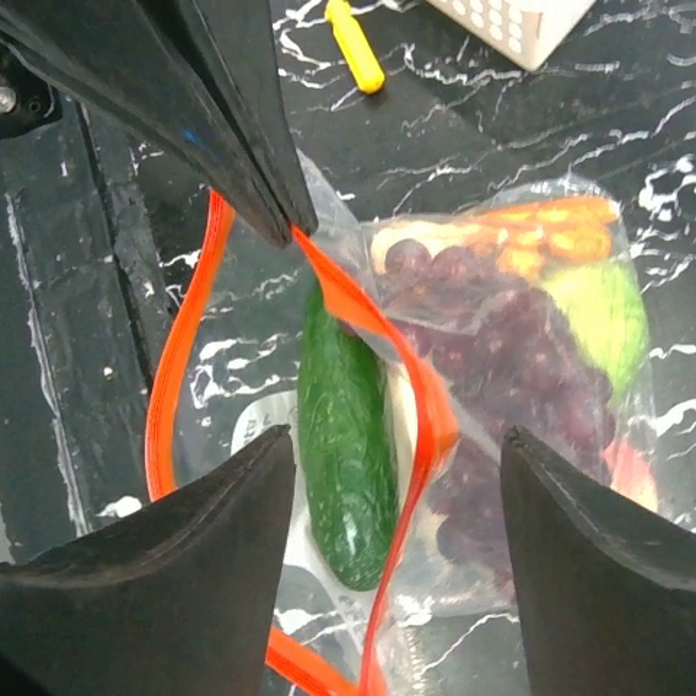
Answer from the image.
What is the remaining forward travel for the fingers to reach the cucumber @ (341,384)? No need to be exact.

8 centimeters.

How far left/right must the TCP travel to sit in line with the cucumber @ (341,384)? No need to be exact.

2 centimeters left.

